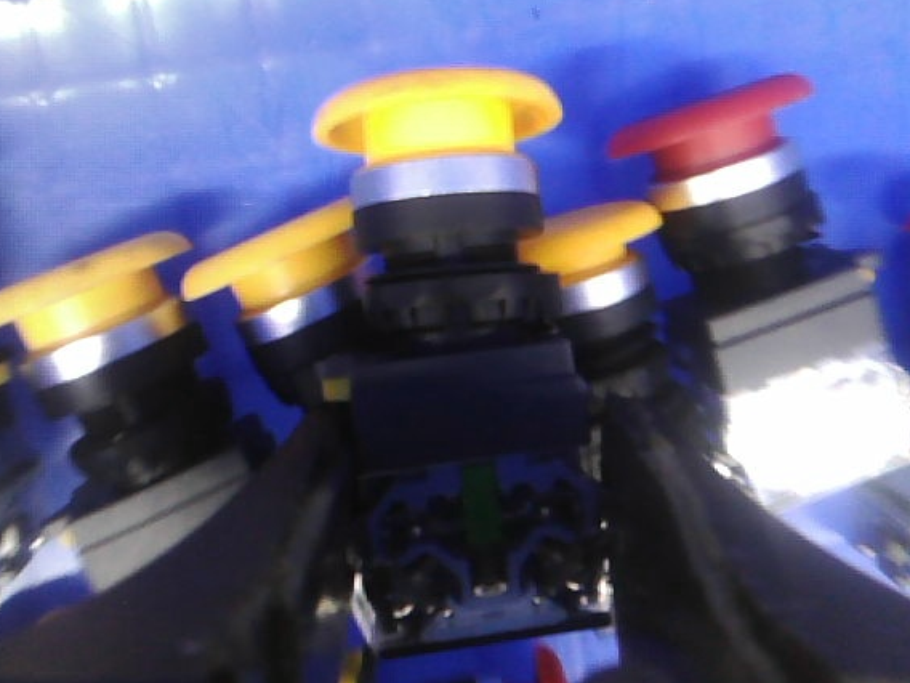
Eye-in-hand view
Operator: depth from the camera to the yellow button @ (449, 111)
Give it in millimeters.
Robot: 112 millimeters
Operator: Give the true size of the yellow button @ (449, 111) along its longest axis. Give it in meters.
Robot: 0.037 meters
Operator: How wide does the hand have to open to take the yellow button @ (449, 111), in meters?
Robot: 0.012 meters
